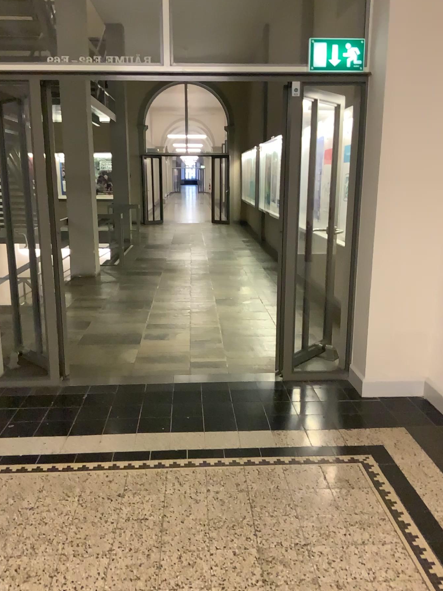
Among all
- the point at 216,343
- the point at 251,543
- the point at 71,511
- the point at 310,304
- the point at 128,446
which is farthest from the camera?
the point at 216,343

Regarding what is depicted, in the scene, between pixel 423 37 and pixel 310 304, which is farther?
pixel 310 304

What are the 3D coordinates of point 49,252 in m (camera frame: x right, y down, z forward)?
(-1.20, -0.30, 3.63)

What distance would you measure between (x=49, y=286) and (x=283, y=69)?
7.18 feet

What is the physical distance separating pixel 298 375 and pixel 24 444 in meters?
2.00

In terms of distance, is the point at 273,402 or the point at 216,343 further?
the point at 216,343

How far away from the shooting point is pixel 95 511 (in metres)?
2.39

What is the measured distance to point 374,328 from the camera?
11.7ft

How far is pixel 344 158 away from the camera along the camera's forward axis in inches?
167

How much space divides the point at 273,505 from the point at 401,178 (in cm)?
217

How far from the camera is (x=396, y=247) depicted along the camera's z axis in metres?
3.46

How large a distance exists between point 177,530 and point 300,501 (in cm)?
60

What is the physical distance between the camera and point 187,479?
265cm

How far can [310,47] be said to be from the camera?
347cm

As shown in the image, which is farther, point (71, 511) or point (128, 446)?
point (128, 446)

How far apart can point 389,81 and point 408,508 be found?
2424 millimetres

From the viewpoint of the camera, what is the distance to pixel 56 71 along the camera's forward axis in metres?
3.33

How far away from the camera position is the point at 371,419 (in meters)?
3.30

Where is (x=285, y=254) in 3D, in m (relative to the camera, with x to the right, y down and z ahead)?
(0.49, -0.31, 3.95)

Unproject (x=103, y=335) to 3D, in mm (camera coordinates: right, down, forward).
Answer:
(-1089, 373, 4821)

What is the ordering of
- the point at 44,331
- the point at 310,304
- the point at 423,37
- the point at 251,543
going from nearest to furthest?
1. the point at 251,543
2. the point at 423,37
3. the point at 44,331
4. the point at 310,304

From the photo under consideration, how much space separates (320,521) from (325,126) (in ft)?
10.1

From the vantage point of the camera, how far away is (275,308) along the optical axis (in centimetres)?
418
